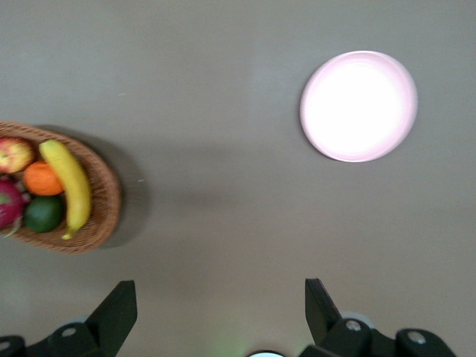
> How broad is the orange?
~2.6 in
> Before I pick it up, is the pink plate wider than 4 in? (Y/N)
Y
> Along the viewing direction, how far away is the banana?
~20.4 in
